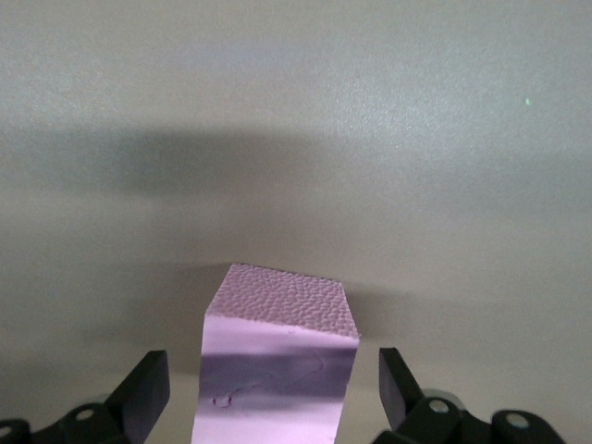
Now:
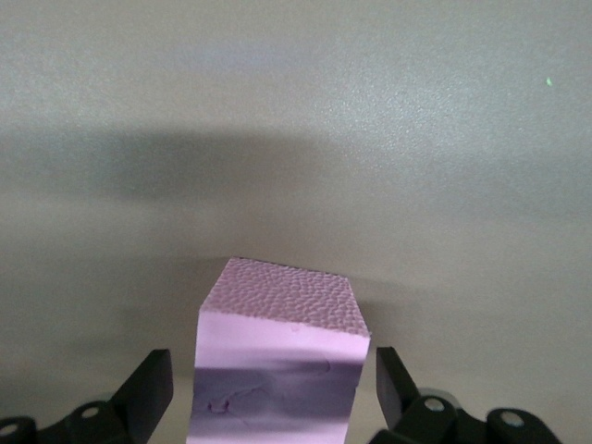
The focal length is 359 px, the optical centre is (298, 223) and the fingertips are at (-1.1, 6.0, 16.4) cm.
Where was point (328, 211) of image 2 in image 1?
[326, 214]
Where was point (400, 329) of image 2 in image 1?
[391, 330]
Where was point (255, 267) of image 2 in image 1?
[255, 273]
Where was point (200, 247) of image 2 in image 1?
[203, 253]
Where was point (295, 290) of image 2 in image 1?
[292, 295]
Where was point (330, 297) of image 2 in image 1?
[324, 301]
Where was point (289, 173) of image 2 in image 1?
[288, 175]
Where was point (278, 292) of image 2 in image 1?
[277, 297]
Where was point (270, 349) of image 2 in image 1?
[268, 349]
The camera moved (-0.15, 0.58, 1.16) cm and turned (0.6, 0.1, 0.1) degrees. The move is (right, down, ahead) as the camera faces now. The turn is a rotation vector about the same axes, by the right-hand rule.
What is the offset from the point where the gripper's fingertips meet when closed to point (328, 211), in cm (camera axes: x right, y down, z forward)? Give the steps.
In image 1: (326, 214)
Lens distortion: small
Corrected for the turn = (326, 214) rotated by (-0.6, -0.1, -0.1) degrees = (325, 218)
Shift in y = 218 - 211 = 7 px, too small to triangulate
Depth ≈ 17.3 cm
Right of the camera = (x - centre x) * depth / focal length = (328 - 298) * 17.3 / 359 = 1.4 cm
Down from the camera = (y - centre y) * depth / focal length = (211 - 223) * 17.3 / 359 = -0.6 cm
From the fingertips = (right, down, depth) - fingertips = (1.4, -0.6, 17.3) - (-1.1, 6.0, 16.4) = (2.5, -6.6, 0.9) cm
Between the fingers? no
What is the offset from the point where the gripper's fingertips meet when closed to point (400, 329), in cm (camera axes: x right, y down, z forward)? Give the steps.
In image 1: (391, 330)
Lens distortion: small
Corrected for the turn = (391, 330) rotated by (-0.6, -0.1, -0.1) degrees = (391, 334)
Shift in x = 391 - 400 = -9 px, too small to triangulate
Depth ≈ 18.6 cm
Right of the camera = (x - centre x) * depth / focal length = (400 - 298) * 18.6 / 359 = 5.3 cm
Down from the camera = (y - centre y) * depth / focal length = (329 - 223) * 18.6 / 359 = 5.5 cm
From the fingertips = (right, down, depth) - fingertips = (5.3, 5.5, 18.6) - (-1.1, 6.0, 16.4) = (6.4, -0.5, 2.2) cm
Between the fingers? no
